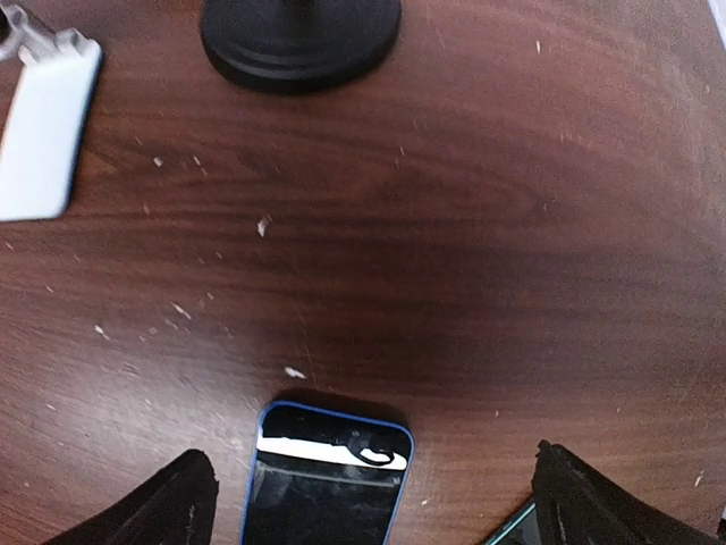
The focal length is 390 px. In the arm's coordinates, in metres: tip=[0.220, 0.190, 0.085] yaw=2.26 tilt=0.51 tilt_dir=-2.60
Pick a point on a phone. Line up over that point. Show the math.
Phone: at (329, 471)
Where the gripper would land: (361, 404)
Error right in the image ≈ -0.016 m
Error up in the image ≈ -0.030 m
Image right, in the arm's axes = (cos(yaw), sin(yaw)) = (cos(2.26), sin(2.26)) = (-0.636, 0.772)
Image up, in the arm's axes = (-sin(yaw), cos(yaw)) = (-0.772, -0.636)
Move = error right · image right + error up · image up = -0.016 · (-0.636, 0.772) + (-0.030) · (-0.772, -0.636) = (0.033, 0.007) m
Goal = tip + move = (0.220, 0.190) + (0.033, 0.007) = (0.253, 0.197) m
Distance to move = √(0.033² + 0.007²) = 0.034 m
Lined up before moving (within 0.02 m)? 0.034 ≥ 0.02, so no
